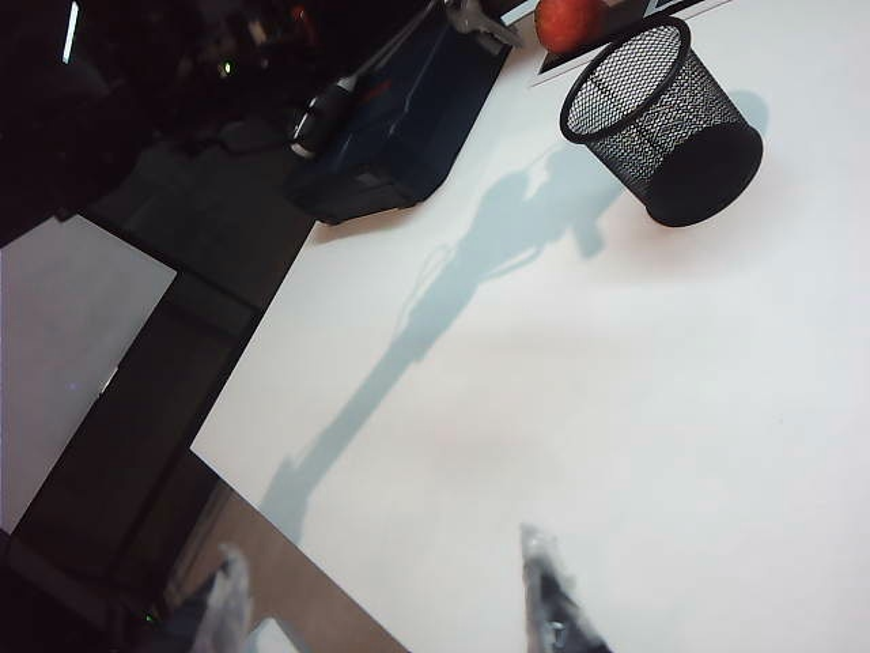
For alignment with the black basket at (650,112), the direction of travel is right.
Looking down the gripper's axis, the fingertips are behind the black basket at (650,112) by 30.5 cm.
